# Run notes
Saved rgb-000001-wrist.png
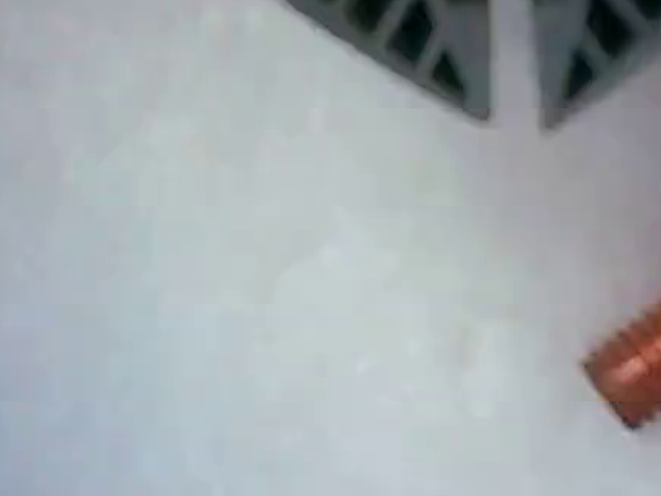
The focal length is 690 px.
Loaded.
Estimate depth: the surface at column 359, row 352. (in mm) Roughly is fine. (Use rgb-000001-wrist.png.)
154 millimetres
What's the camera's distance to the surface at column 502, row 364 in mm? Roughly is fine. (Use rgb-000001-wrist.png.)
152 millimetres
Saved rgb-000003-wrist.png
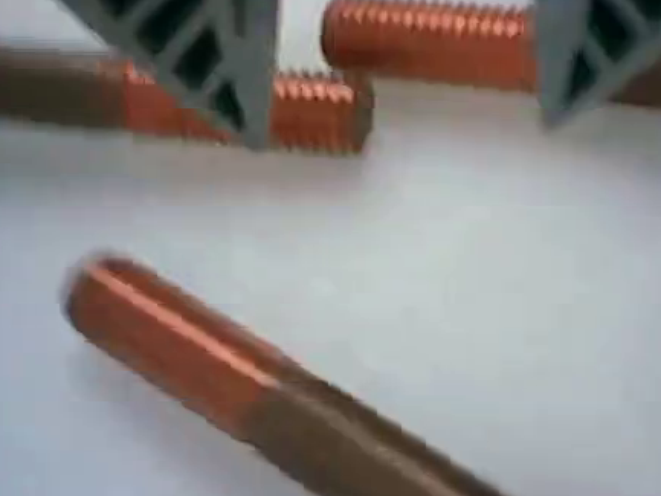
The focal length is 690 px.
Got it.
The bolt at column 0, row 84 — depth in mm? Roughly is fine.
141 millimetres
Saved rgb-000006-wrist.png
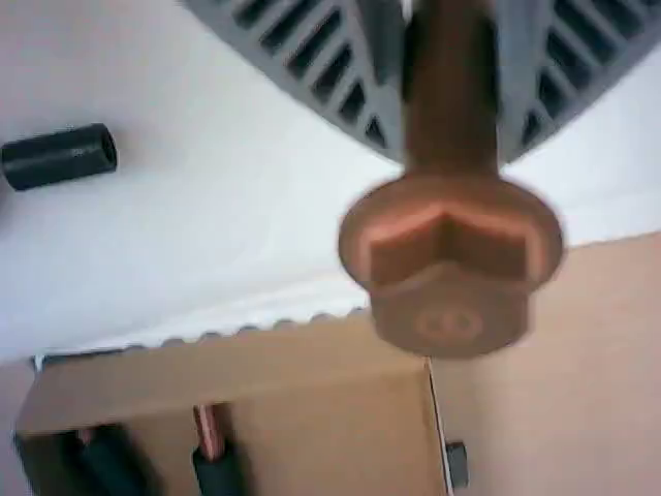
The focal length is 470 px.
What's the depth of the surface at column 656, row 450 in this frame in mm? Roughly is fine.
282 millimetres
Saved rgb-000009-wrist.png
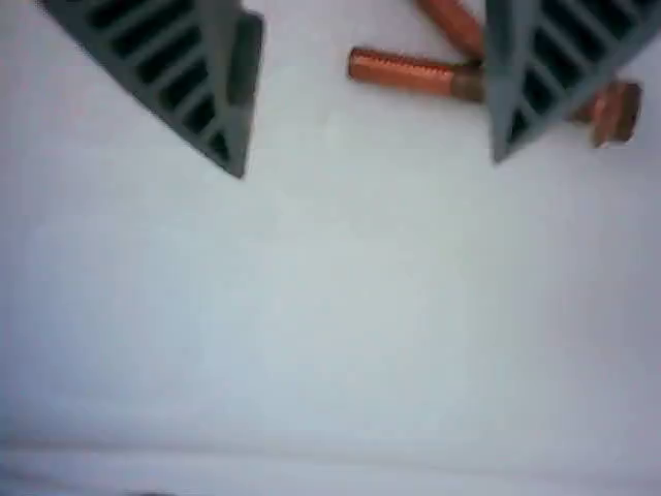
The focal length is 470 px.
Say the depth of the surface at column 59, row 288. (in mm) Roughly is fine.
292 millimetres
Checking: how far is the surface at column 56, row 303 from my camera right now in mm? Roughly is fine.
293 millimetres
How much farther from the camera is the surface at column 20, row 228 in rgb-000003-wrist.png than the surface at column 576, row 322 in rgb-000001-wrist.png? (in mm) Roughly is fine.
26 millimetres
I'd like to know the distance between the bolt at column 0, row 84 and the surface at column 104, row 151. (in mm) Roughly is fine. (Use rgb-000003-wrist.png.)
33 millimetres
